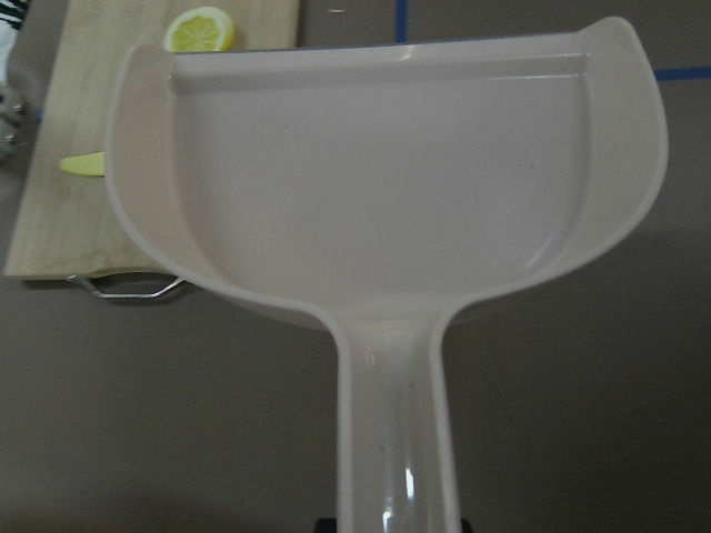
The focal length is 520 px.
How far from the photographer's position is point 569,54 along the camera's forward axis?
0.241 meters

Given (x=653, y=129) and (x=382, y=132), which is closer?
(x=653, y=129)

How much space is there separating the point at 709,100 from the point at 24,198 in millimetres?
585

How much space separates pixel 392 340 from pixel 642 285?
0.926ft

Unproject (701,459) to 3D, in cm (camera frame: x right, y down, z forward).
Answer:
(22.6, 12.4, 33.6)

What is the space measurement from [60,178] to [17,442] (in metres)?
0.234

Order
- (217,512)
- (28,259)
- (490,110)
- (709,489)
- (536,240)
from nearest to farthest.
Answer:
(536,240) → (490,110) → (709,489) → (217,512) → (28,259)

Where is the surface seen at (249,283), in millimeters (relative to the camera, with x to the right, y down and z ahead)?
(-45, 6, 219)

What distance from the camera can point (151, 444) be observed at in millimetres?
410

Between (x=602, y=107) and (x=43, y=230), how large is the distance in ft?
1.492

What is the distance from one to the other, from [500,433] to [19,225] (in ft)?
1.472

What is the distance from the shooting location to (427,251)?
22.2 centimetres

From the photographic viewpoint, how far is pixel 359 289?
219mm

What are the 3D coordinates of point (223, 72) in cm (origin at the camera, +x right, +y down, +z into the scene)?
(-6.4, -9.5, 25.0)

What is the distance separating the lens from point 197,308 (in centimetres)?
43.1

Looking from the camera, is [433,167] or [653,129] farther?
[433,167]

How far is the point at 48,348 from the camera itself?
448mm

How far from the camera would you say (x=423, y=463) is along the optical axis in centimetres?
14.3

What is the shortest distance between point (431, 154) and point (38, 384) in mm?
398

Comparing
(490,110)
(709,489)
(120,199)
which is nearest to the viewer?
(120,199)

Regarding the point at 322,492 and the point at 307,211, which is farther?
the point at 322,492

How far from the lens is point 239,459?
0.395m

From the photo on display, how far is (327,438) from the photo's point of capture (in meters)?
0.386
